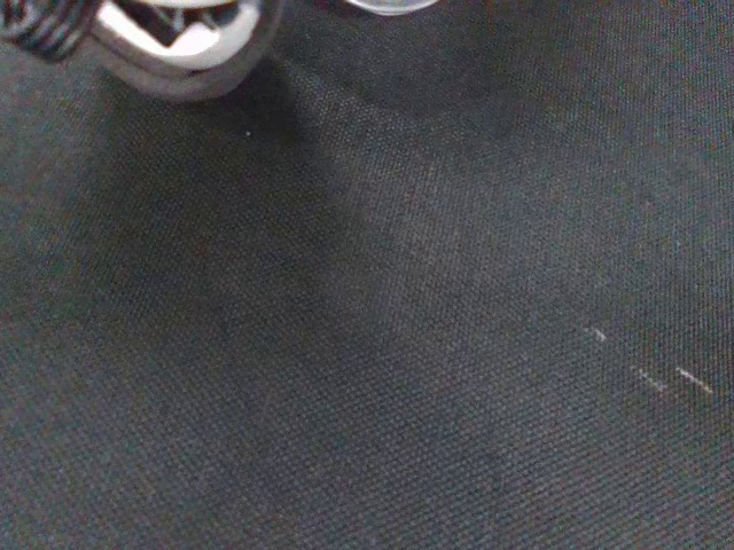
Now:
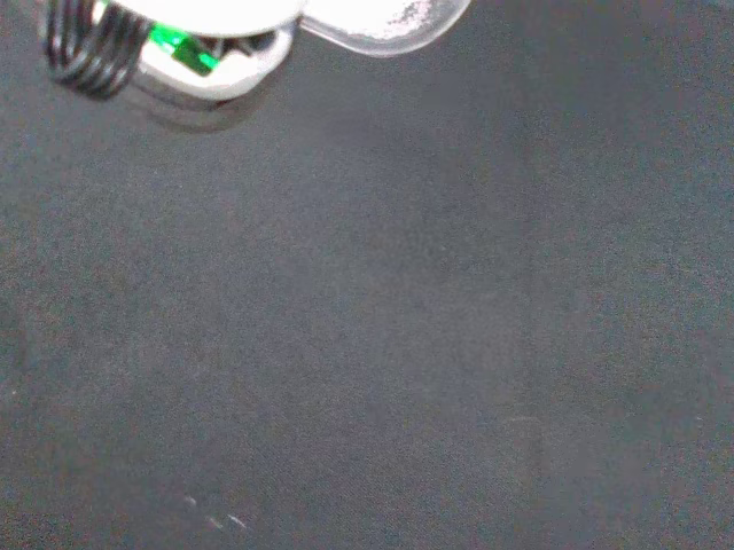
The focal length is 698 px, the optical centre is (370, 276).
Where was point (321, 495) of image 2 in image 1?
out of view
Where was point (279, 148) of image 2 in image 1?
out of view
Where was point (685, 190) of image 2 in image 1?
out of view
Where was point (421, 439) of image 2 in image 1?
out of view
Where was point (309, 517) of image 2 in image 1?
out of view
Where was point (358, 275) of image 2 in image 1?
out of view
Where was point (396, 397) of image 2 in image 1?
out of view
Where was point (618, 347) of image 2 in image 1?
out of view
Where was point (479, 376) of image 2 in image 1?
out of view
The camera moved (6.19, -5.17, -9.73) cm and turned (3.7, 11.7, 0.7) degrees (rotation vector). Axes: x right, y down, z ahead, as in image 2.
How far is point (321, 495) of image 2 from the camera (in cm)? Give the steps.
Match in image 1: out of view, so can't triangulate
Depth ~ 21.7 cm
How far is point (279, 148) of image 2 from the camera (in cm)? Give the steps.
Match in image 1: out of view, so can't triangulate
Depth ~ 29.2 cm
